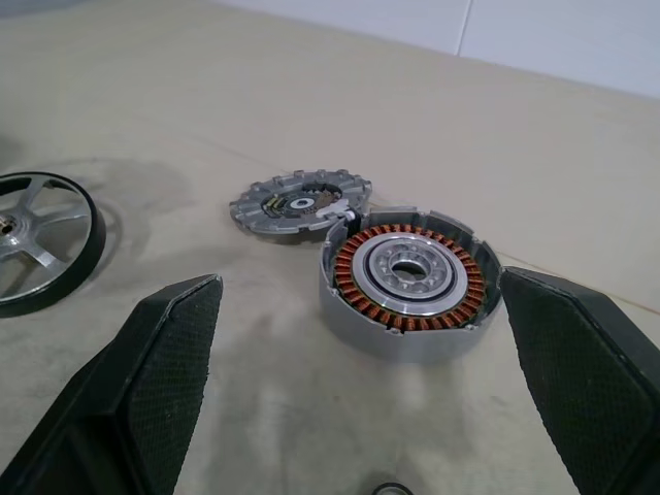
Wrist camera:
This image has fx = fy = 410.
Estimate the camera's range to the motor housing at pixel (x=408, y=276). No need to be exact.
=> I'd estimate 21 centimeters.
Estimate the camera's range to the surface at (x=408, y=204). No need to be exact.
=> I'd estimate 27 centimeters.
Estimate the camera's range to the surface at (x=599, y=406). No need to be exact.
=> I'd estimate 6 centimeters.
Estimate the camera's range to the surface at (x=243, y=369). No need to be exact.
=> I'd estimate 18 centimeters.
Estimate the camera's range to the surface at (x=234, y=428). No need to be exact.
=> I'd estimate 16 centimeters.
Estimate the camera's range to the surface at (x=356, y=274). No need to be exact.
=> I'd estimate 20 centimeters.
